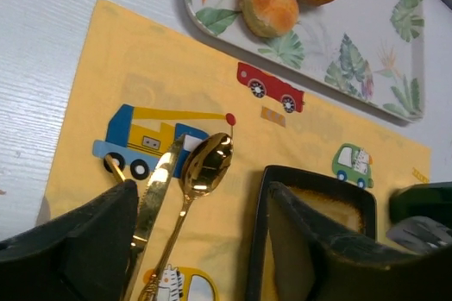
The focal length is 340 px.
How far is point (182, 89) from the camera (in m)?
0.331
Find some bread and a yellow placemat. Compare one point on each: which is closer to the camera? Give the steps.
Bread: pixel (268, 4), depth ≈ 35.4 cm
Yellow placemat: pixel (138, 65), depth ≈ 31.0 cm
Comparison: 31.0 < 35.4
Answer: yellow placemat
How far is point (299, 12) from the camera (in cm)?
42.8
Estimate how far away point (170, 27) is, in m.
0.332
